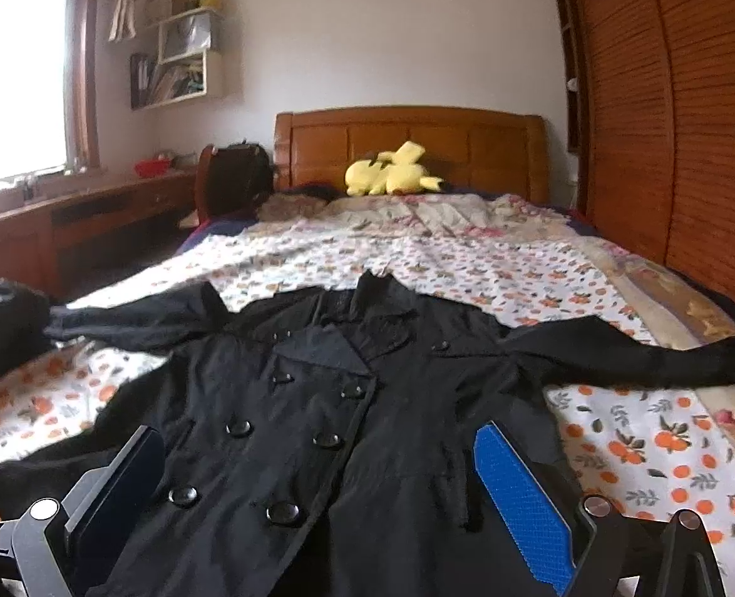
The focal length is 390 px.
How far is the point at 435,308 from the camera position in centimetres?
61.8

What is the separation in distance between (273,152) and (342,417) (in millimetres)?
2061

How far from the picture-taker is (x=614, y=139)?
1.210 meters

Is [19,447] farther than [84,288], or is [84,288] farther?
[84,288]

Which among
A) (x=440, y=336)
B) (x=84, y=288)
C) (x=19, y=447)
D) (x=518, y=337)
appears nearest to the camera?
(x=19, y=447)

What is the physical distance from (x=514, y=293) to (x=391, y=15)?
6.184 feet

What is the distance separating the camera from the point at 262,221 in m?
1.574

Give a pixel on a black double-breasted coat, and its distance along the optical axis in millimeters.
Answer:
(321, 425), 353 millimeters

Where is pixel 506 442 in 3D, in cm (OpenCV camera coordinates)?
(3.9, 3.9, 9.7)

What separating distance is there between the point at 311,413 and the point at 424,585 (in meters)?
0.220

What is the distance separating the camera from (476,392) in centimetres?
41.1

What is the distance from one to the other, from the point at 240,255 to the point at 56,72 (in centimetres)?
172.8

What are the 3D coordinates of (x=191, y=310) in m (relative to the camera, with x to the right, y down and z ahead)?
(-0.277, 0.017, 0.563)

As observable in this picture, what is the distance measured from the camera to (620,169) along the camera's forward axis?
1198 mm

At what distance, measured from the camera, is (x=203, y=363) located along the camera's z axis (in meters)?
0.473

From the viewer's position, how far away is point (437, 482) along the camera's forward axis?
0.860 ft

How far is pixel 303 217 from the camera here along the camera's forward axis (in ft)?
5.309
